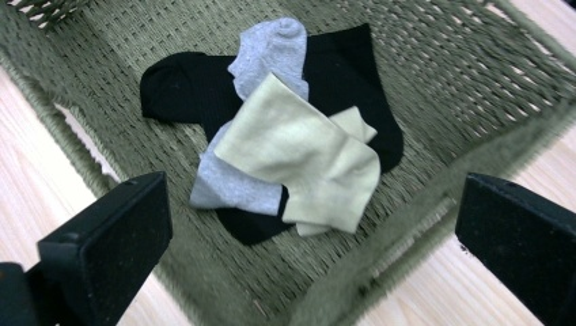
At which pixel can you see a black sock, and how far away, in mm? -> (x=184, y=84), 285 mm
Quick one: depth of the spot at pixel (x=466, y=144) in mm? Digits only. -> 277
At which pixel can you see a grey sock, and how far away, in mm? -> (x=268, y=52), 278 mm
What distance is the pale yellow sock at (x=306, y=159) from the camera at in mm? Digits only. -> 227
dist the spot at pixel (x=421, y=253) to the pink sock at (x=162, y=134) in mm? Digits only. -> not in frame
